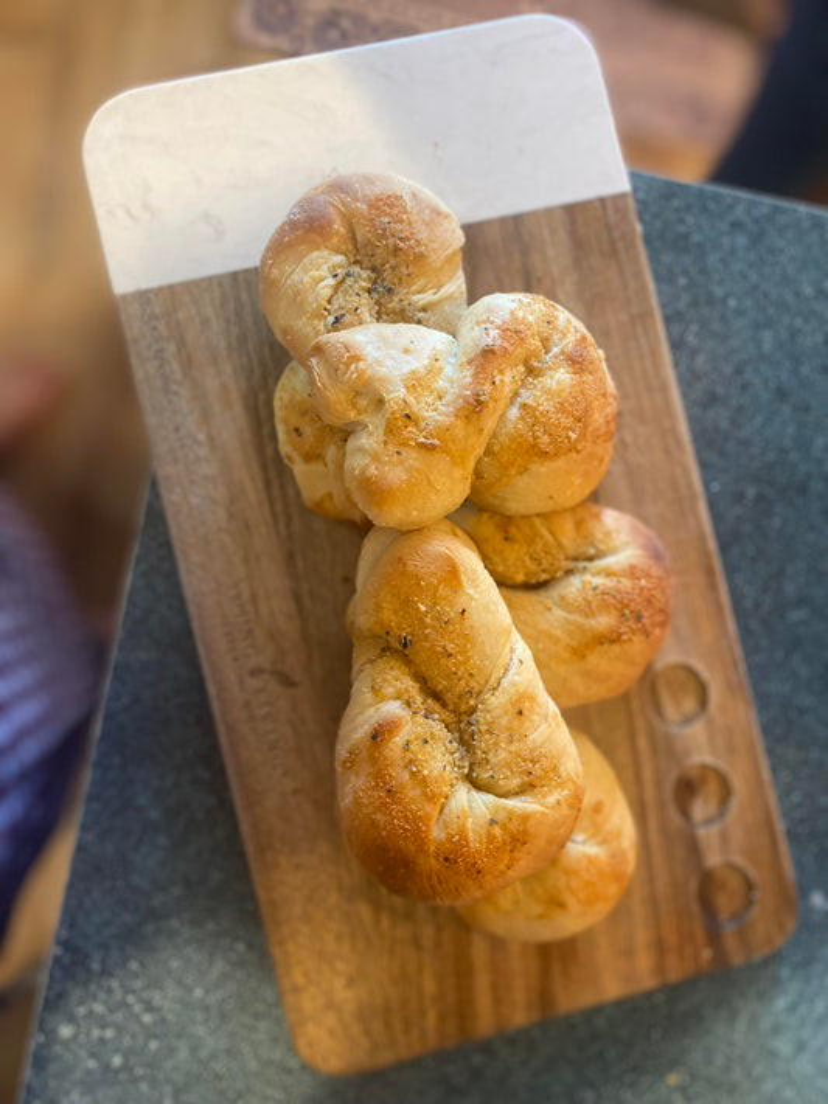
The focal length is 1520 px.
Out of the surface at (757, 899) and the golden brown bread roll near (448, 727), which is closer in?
Closer: the golden brown bread roll near (448, 727)
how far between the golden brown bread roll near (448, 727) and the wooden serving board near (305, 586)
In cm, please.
~9.5 cm
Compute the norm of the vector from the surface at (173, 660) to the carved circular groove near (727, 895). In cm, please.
The distance is about 24.2 cm.
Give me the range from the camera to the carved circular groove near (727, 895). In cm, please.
The camera is 60.8 cm from the carved circular groove near (727, 895).
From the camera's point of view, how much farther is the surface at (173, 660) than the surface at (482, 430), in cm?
Approximately 11.4 cm.
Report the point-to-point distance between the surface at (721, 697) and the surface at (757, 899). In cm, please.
The distance is about 8.4 cm.
